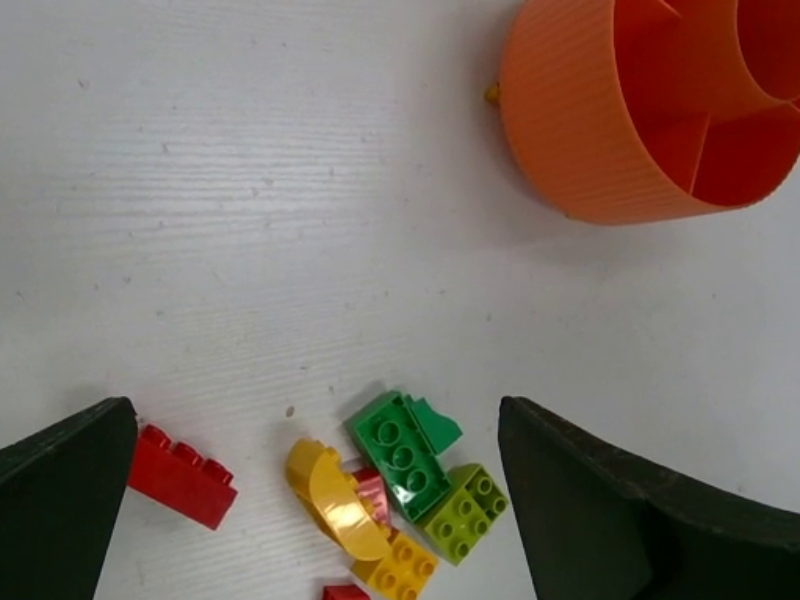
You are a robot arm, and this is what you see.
<question>Seen from the wrist camera, is moving the green brick at pixel <398, 442> toward the long red brick at pixel <183, 477> a move to the right or to the left?
A) left
B) right</question>
<answer>A</answer>
<question>Pick the lime brick at pixel <465, 511> as your reference: is the long red brick at pixel <183, 477> to the left or to the right in the frame?
A) left
B) right</question>
<answer>A</answer>
<question>I need the long red brick at pixel <183, 477> at the small yellow brick at pixel <400, 567>. Do I move it left or right in the picture?
A) right
B) left</question>
<answer>A</answer>
